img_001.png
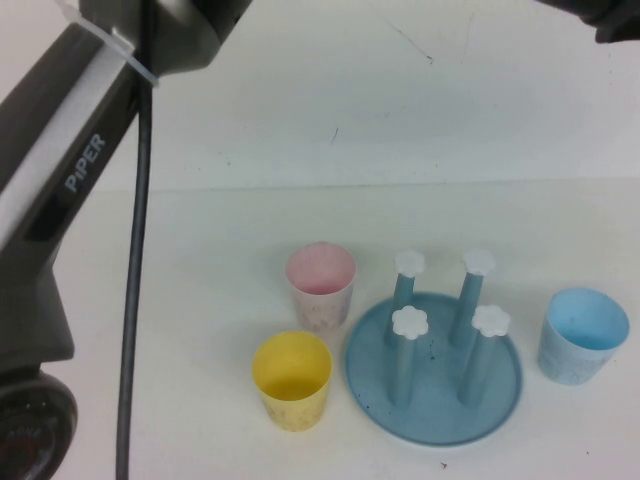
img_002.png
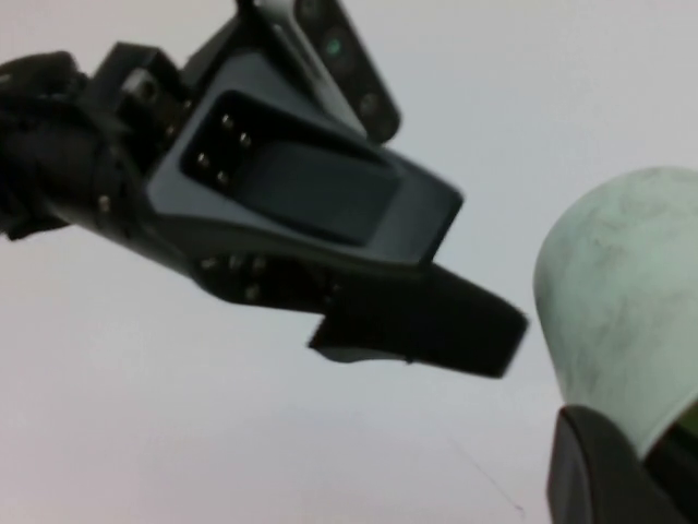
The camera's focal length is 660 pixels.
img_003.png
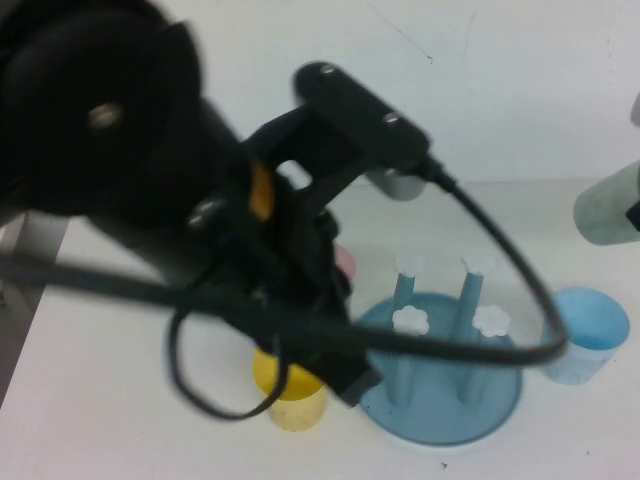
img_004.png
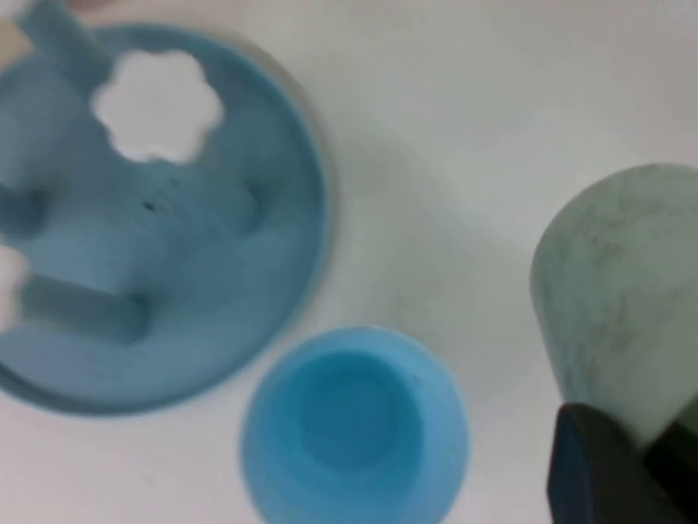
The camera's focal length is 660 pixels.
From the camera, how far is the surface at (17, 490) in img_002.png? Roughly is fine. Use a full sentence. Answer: The surface at (17, 490) in img_002.png appears at a camera distance of 665 millimeters.
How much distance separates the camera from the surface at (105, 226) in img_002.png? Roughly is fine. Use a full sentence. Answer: In camera coordinates, the surface at (105, 226) in img_002.png has a depth of 233 millimeters.
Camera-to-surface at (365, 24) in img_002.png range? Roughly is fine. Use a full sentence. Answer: Measured from the camera, the surface at (365, 24) in img_002.png is 574 millimeters away.
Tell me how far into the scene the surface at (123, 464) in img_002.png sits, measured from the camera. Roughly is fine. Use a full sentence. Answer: The depth of the surface at (123, 464) in img_002.png is 645 millimeters.
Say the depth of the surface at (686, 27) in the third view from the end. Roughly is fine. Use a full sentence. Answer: From where the picture was taken, the surface at (686, 27) in the third view from the end is about 547 millimeters away.
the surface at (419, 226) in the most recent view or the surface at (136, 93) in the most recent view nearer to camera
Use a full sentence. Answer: Looking at the surface at (419, 226) in the most recent view and the surface at (136, 93) in the most recent view, the camera sits closer to the surface at (136, 93) in the most recent view.
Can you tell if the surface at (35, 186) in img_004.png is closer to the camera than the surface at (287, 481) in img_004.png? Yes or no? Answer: no
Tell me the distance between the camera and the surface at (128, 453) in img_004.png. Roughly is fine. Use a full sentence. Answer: The estimated depth of the surface at (128, 453) in img_004.png from the camera is 307 millimeters.
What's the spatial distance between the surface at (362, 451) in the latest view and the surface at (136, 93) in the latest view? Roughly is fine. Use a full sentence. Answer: The real-world distance between the surface at (362, 451) in the latest view and the surface at (136, 93) in the latest view is approximately 189 millimeters.
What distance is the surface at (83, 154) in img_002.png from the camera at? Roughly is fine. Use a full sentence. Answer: Seen from the camera, the surface at (83, 154) in img_002.png lies at a depth of 229 millimeters.
